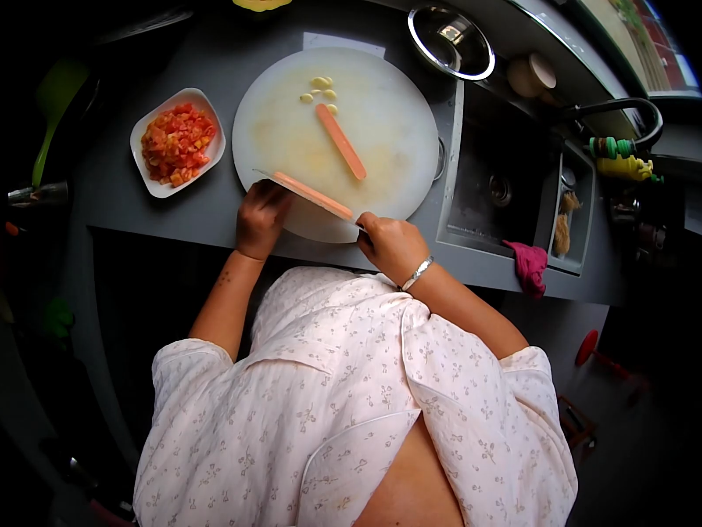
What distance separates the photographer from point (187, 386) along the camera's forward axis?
0.749 feet

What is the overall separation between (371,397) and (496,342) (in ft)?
0.727

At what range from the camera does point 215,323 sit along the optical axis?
0.346 meters

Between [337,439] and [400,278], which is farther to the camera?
[400,278]

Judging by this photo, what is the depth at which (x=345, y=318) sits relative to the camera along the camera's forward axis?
0.835 ft

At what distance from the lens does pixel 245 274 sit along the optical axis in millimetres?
392

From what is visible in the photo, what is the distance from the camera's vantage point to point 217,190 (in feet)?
1.444

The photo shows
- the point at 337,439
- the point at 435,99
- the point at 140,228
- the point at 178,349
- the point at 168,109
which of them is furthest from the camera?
the point at 435,99

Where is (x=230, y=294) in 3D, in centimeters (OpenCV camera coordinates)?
(-17.7, 4.6, 37.1)

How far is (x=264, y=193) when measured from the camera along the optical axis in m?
0.379

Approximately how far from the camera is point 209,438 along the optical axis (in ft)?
0.509

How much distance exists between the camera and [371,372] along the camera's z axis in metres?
0.199

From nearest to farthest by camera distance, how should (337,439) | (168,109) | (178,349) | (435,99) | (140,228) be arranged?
(337,439), (178,349), (168,109), (140,228), (435,99)

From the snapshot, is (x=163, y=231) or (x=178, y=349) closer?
(x=178, y=349)

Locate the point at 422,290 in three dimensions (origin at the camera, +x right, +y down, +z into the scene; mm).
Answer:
(94, 36, 346)

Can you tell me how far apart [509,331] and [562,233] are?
61.2 centimetres

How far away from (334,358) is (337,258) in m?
0.403

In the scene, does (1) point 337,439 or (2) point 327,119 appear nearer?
(1) point 337,439

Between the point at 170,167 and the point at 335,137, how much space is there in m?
0.297

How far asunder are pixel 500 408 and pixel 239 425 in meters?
0.216

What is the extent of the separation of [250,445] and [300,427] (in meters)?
0.041

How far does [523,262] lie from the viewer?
584 millimetres

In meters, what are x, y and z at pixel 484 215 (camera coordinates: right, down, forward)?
(0.431, -0.150, 0.780)
